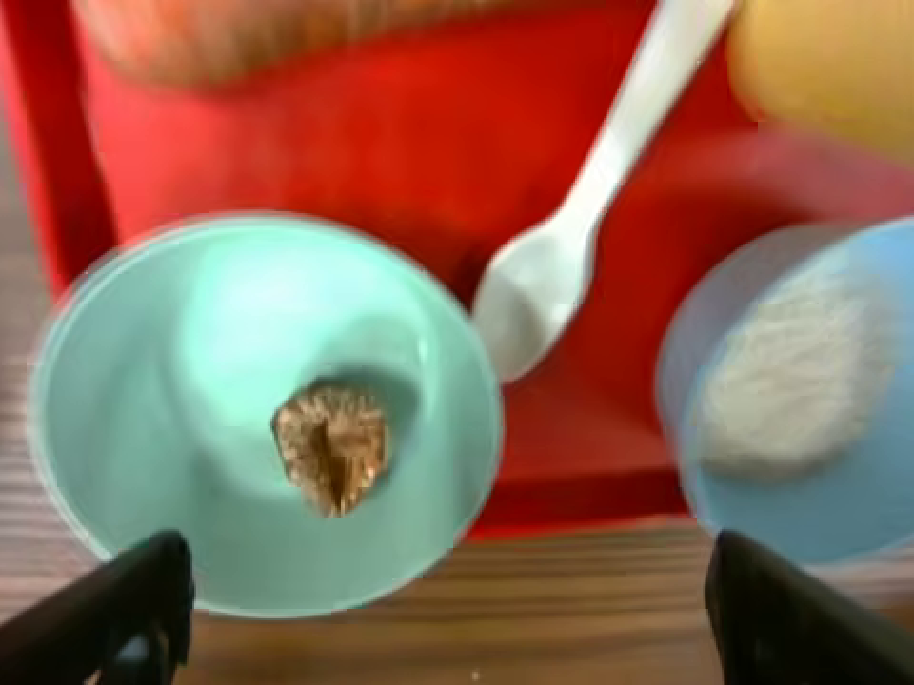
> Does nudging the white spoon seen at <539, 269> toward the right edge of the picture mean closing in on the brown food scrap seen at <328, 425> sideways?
no
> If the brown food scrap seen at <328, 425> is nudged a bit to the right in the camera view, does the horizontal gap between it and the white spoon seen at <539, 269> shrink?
yes
